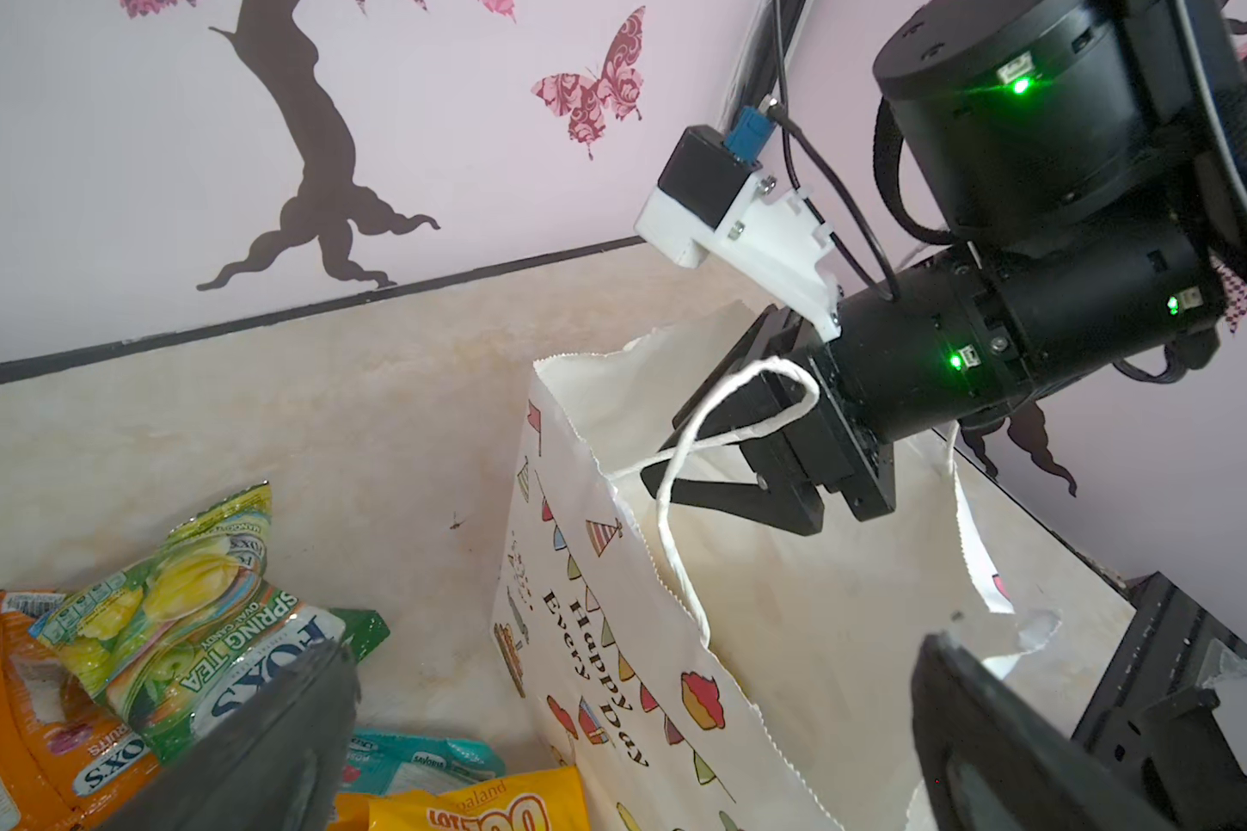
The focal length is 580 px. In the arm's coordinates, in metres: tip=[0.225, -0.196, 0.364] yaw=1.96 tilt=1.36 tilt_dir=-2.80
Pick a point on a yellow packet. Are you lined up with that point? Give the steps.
Yellow packet: at (506, 830)
Where the gripper would land if lowered straight down: below the picture
Error right in the picture ≈ -0.003 m
Error up in the picture ≈ 0.043 m
Picture right, in the arm's axes = (cos(yaw), sin(yaw)) = (cos(1.96), sin(1.96)) = (-0.379, 0.925)
Picture up, in the arm's axes = (-sin(yaw), cos(yaw)) = (-0.925, -0.379)
Move = error right × picture right + error up × picture up = -0.003 × (-0.379, 0.925) + 0.043 × (-0.925, -0.379) = (-0.039, -0.019) m
Target = tip + move = (0.225, -0.196) + (-0.039, -0.019) = (0.186, -0.215) m
Length of the move = √((-0.039)² + (-0.019)²) = 0.043 m
Lined up (within 0.02 m)? 0.043 ≥ 0.02, so no
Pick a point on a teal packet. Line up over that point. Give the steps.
Teal packet: at (396, 762)
Where the gripper would land if lowered straight down: below the picture
Error right in the picture ≈ -0.070 m
Error up in the picture ≈ 0.084 m
Picture right, in the arm's axes = (cos(yaw), sin(yaw)) = (cos(1.96), sin(1.96)) = (-0.379, 0.925)
Picture up, in the arm's axes = (-sin(yaw), cos(yaw)) = (-0.925, -0.379)
Move = error right × picture right + error up × picture up = -0.070 × (-0.379, 0.925) + 0.084 × (-0.925, -0.379) = (-0.051, -0.097) m
Target = tip + move = (0.225, -0.196) + (-0.051, -0.097) = (0.174, -0.293) m
Length of the move = √((-0.051)² + (-0.097)²) = 0.110 m
Already lined up (within 0.02 m)? 0.110 ≥ 0.02, so no
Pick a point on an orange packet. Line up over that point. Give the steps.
Orange packet: at (7, 766)
Where the gripper would land if lowered straight down: below the picture
Error right in the picture ≈ -0.259 m
Error up in the picture ≈ 0.066 m
Picture right, in the arm's axes = (cos(yaw), sin(yaw)) = (cos(1.96), sin(1.96)) = (-0.379, 0.925)
Picture up, in the arm's axes = (-sin(yaw), cos(yaw)) = (-0.925, -0.379)
Move = error right × picture right + error up × picture up = -0.259 × (-0.379, 0.925) + 0.066 × (-0.925, -0.379) = (0.037, -0.265) m
Target = tip + move = (0.225, -0.196) + (0.037, -0.265) = (0.262, -0.461) m
Length of the move = √(0.037² + (-0.265)²) = 0.268 m
Already lined up (within 0.02 m)? 0.268 ≥ 0.02, so no
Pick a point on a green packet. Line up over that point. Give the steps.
Green packet: at (173, 640)
Where the gripper would land if lowered straight down: below the picture
Error right in the picture ≈ -0.206 m
Error up in the picture ≈ 0.122 m
Picture right, in the arm's axes = (cos(yaw), sin(yaw)) = (cos(1.96), sin(1.96)) = (-0.379, 0.925)
Picture up, in the arm's axes = (-sin(yaw), cos(yaw)) = (-0.925, -0.379)
Move = error right × picture right + error up × picture up = -0.206 × (-0.379, 0.925) + 0.122 × (-0.925, -0.379) = (-0.035, -0.237) m
Target = tip + move = (0.225, -0.196) + (-0.035, -0.237) = (0.190, -0.433) m
Length of the move = √((-0.035)² + (-0.237)²) = 0.240 m
Already lined up (within 0.02 m)? 0.240 ≥ 0.02, so no
